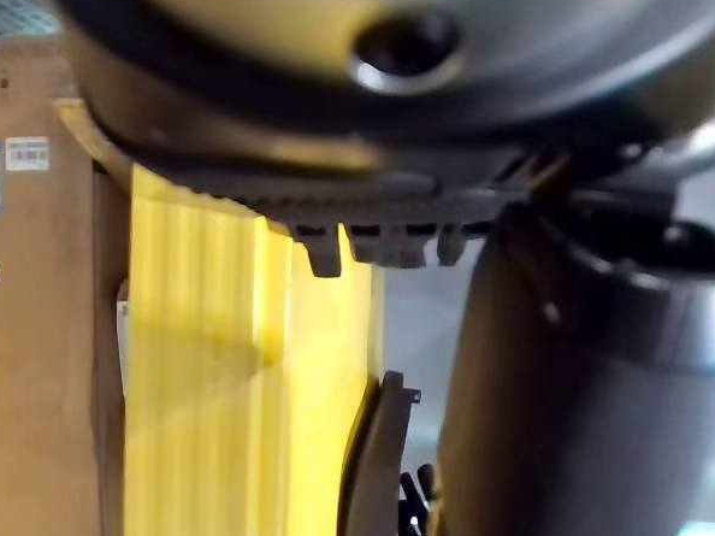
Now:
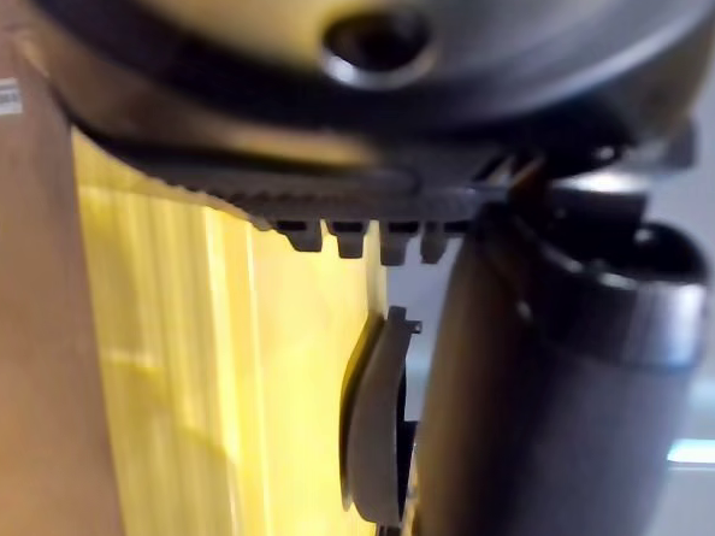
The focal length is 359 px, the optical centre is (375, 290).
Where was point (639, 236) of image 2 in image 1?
on the gripper
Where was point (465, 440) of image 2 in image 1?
on the gripper
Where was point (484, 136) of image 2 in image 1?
on the gripper
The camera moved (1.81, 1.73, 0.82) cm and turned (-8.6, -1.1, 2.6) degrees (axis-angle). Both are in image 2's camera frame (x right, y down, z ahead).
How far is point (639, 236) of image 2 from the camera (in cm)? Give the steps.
Same point in image 1: it moves with the camera, so can't triangulate
Estimated depth: about 5.2 cm
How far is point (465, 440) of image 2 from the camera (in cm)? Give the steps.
Same point in image 1: it moves with the camera, so can't triangulate
Estimated depth: about 6.0 cm
